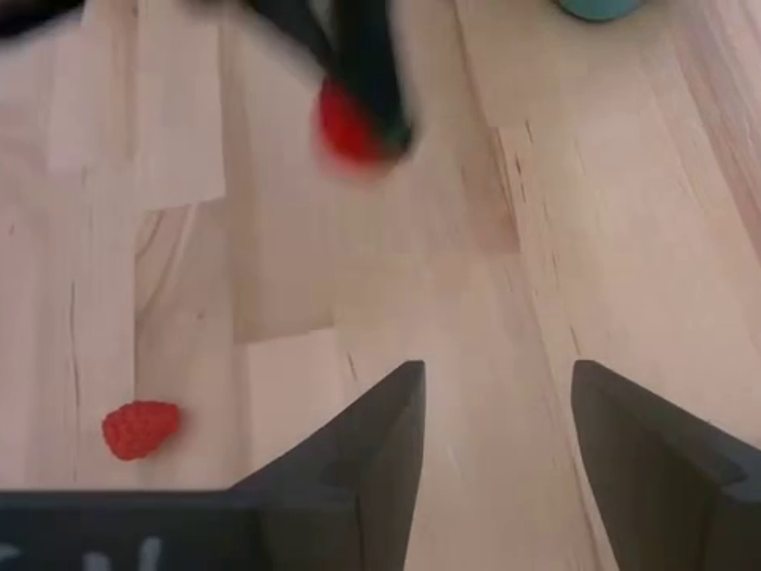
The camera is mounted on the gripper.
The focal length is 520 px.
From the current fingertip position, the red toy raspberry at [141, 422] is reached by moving 138 millimeters to the left, 67 millimeters down and 78 millimeters forward.
